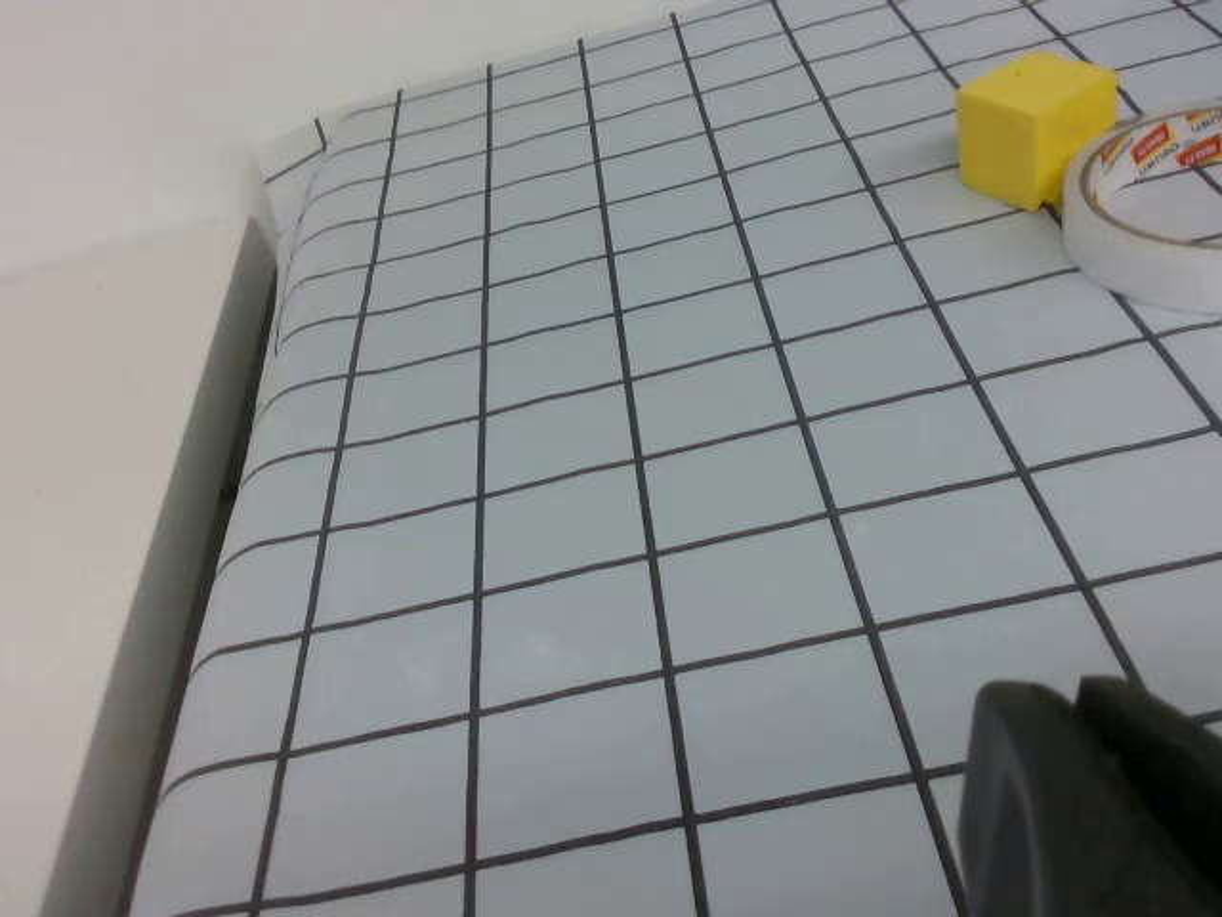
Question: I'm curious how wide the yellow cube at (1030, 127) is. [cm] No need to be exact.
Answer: Roughly 4 cm.

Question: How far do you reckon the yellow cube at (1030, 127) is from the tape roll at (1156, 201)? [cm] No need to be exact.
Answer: About 5 cm apart.

